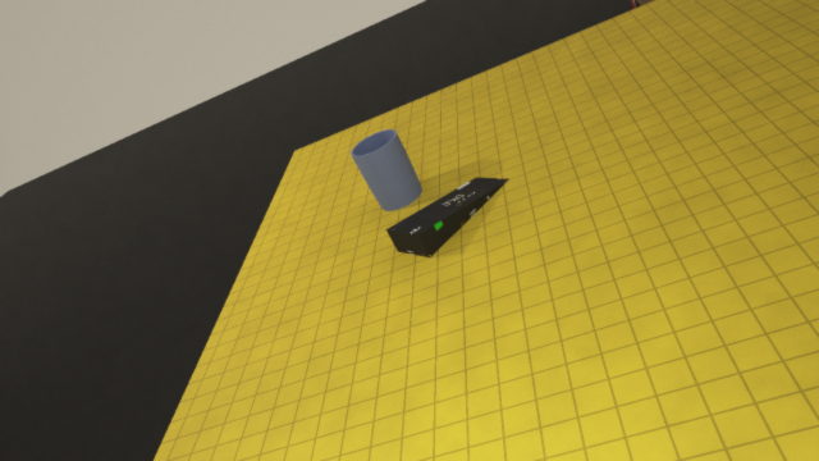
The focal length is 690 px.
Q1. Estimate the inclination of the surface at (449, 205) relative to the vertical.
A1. 78°

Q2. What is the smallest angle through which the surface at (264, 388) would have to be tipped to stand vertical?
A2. 90°

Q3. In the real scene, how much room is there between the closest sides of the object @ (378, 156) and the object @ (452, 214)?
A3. 2.6 inches

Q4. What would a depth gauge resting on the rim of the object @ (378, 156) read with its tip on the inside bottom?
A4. 3.3 inches

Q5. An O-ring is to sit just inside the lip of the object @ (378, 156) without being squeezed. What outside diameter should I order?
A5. 2.4 inches

